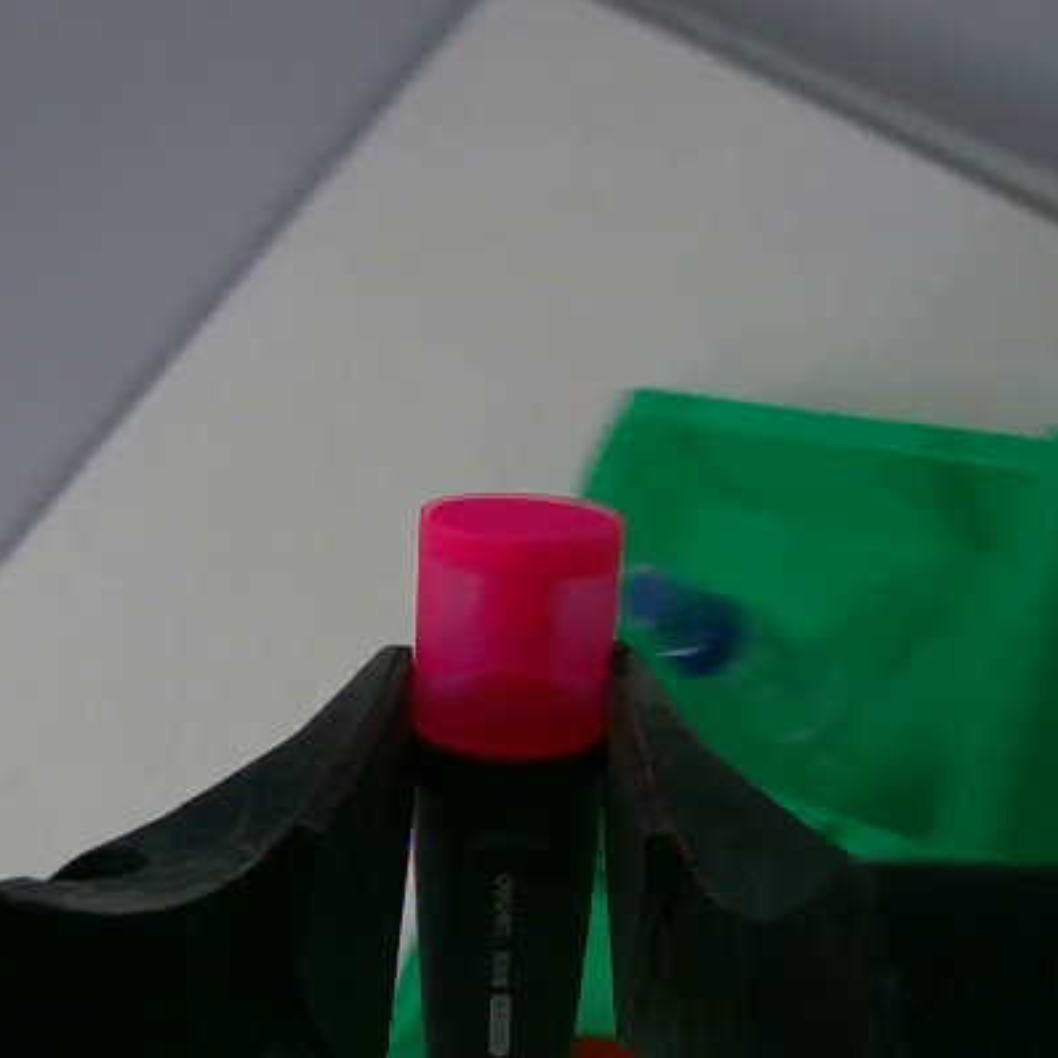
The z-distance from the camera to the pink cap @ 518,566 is 119 millimetres.
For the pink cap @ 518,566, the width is 24 millimetres.
